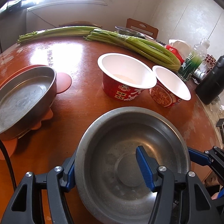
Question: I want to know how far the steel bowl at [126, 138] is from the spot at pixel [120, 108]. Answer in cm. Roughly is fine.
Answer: 4 cm.

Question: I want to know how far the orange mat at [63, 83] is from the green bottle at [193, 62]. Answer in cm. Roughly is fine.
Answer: 45 cm.

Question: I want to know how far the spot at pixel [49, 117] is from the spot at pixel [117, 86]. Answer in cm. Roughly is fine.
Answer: 11 cm.

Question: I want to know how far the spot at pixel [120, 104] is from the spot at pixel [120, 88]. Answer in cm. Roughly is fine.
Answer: 4 cm.

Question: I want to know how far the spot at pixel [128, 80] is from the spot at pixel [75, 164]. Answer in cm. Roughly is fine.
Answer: 20 cm.

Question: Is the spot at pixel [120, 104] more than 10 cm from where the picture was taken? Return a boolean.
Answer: True

